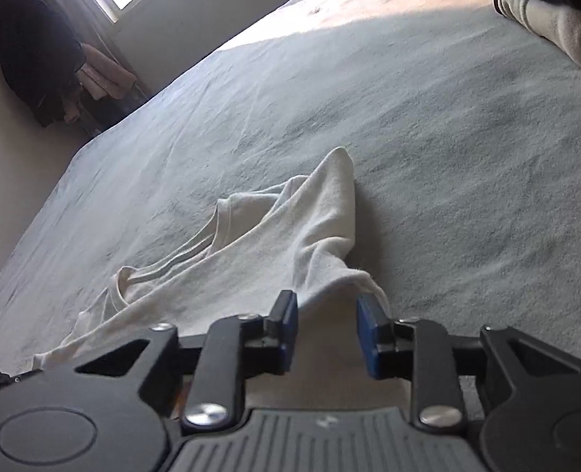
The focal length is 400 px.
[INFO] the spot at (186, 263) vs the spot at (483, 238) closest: spot at (483, 238)
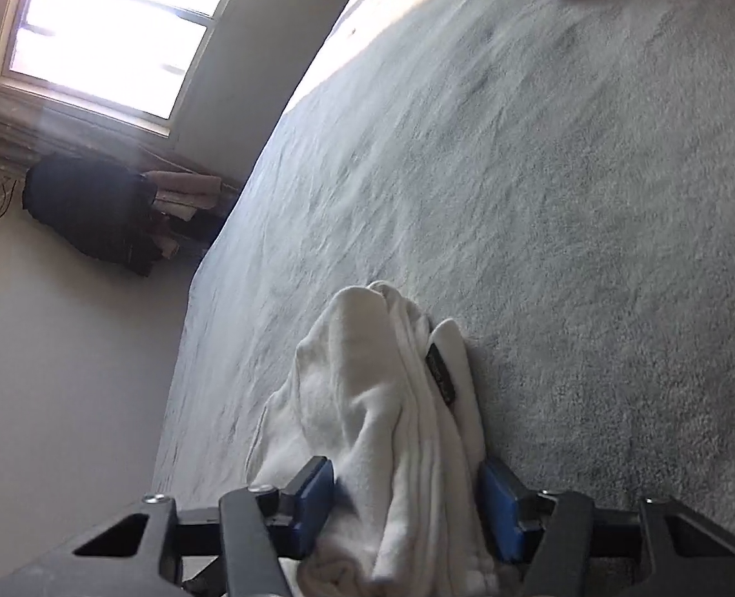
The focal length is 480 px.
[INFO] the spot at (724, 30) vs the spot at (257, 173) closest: spot at (724, 30)
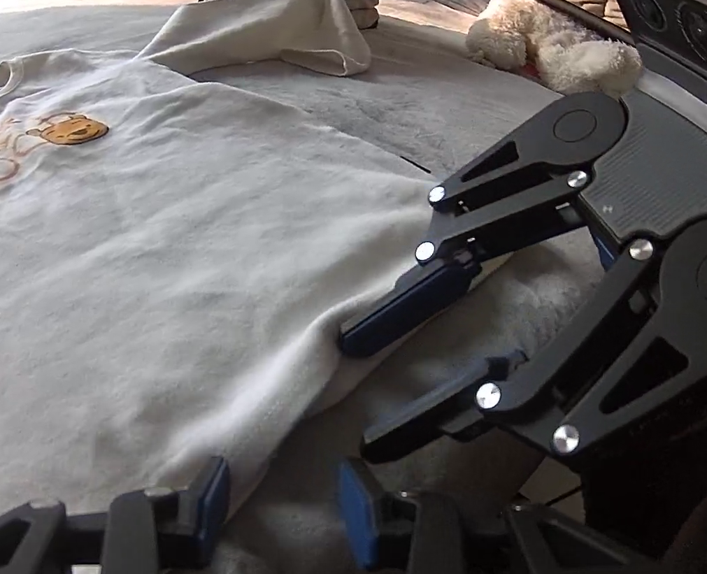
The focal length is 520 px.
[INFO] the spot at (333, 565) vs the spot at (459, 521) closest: spot at (459, 521)
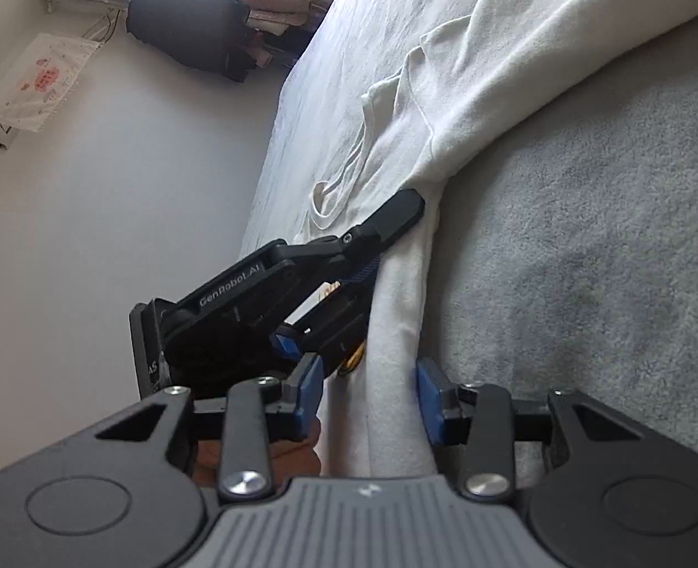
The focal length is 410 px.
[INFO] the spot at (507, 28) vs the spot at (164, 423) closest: spot at (164, 423)
